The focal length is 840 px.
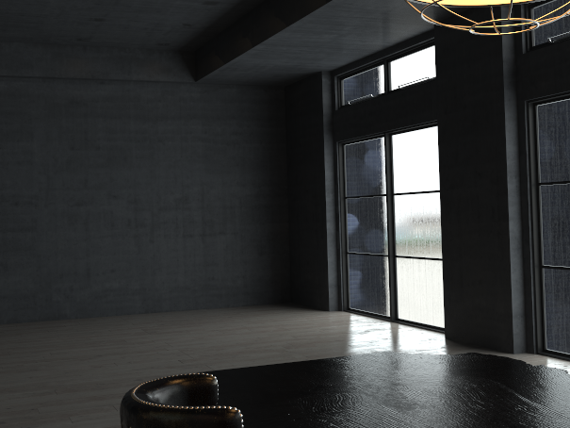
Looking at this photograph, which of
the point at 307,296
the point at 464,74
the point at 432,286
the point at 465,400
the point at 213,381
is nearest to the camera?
the point at 213,381

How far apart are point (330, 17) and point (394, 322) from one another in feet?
14.5

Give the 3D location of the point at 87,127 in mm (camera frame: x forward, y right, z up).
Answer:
(13523, -3180, 1389)

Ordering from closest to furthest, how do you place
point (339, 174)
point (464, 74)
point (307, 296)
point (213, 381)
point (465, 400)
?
point (213, 381)
point (465, 400)
point (464, 74)
point (339, 174)
point (307, 296)

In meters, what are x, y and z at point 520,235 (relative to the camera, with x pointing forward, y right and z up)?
(8.85, 2.51, -0.23)

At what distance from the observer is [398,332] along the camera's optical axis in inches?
421

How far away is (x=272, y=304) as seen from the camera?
1450 centimetres

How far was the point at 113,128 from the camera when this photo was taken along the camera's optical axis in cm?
1367

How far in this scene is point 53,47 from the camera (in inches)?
519

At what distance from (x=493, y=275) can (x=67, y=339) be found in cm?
558

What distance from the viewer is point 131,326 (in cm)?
1222

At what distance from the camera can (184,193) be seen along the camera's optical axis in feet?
46.2

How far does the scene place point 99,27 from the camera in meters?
12.1

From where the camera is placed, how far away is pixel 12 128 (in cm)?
1311

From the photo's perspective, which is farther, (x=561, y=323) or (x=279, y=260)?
(x=279, y=260)

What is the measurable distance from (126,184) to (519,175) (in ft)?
23.2

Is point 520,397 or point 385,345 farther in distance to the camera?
point 385,345

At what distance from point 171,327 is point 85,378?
3.65 m

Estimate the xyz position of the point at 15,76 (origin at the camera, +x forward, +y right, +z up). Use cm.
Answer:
(1306, -418, 213)

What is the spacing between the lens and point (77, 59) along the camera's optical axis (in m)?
13.3

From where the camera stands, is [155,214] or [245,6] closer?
[245,6]

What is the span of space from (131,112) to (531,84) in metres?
7.26

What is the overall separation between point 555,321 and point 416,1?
678 cm
